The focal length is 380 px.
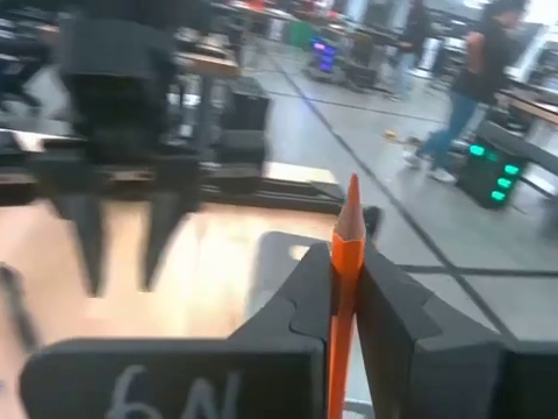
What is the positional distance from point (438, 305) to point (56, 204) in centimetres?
23.4

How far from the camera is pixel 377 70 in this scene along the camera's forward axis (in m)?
5.292

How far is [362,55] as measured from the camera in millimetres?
5258

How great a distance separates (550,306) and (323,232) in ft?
6.626

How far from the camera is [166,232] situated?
0.229 meters

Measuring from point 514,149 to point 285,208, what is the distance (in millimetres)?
2827

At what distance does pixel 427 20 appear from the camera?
4.881 metres

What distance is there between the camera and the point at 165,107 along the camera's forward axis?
0.237 m

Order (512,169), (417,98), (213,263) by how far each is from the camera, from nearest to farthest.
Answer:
(213,263)
(512,169)
(417,98)

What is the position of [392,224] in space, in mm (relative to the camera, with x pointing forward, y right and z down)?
(2450, 749, 95)

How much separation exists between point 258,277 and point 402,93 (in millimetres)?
5597

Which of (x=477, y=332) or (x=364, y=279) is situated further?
(x=364, y=279)

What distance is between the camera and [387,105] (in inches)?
198.53

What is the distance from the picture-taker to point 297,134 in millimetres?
3484

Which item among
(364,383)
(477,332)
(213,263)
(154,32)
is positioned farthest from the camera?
(213,263)

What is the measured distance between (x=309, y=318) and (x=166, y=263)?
42.5cm

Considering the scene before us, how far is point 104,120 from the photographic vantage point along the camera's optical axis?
0.227 m

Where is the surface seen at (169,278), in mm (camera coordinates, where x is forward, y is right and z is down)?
(441, -125, 79)

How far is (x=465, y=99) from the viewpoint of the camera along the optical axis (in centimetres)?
288.2

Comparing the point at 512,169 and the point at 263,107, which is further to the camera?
the point at 512,169

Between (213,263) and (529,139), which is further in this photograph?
(529,139)

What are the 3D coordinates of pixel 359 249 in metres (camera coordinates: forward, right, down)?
(0.089, 0.019, 0.010)

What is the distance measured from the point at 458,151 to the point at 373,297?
3.504 meters
